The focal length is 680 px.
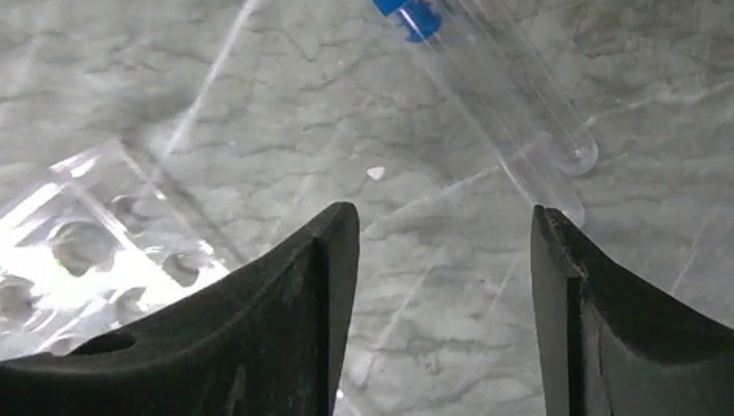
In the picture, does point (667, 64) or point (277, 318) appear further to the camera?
point (667, 64)

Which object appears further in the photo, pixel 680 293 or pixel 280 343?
pixel 680 293

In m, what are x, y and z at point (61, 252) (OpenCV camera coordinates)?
(-0.079, 0.011, 0.193)

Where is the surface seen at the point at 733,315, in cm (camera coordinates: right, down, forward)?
(11.0, 3.3, 19.4)

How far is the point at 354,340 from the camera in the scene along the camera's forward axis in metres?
0.199

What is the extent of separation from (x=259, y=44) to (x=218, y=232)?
0.051 m

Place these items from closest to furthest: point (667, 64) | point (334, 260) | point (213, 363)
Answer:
point (213, 363) → point (334, 260) → point (667, 64)

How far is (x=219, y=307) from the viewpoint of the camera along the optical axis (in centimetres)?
9.7

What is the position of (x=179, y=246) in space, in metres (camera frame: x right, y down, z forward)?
(-0.049, 0.010, 0.192)

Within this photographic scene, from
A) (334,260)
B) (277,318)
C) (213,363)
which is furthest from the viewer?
(334,260)

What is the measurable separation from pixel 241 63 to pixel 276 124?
18 mm

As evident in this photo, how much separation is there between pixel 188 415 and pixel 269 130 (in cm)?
11.8

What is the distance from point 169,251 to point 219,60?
5.3cm

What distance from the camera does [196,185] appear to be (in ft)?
0.614

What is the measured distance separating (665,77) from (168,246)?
0.142 m

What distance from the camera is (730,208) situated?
18.5 cm

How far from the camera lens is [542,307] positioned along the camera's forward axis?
129 mm

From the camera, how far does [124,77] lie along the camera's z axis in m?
0.180

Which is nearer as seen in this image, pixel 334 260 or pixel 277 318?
pixel 277 318

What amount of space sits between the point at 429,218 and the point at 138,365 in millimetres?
126

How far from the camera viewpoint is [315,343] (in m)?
0.129

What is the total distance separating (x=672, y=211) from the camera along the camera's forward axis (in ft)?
0.608

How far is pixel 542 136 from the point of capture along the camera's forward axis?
180 mm
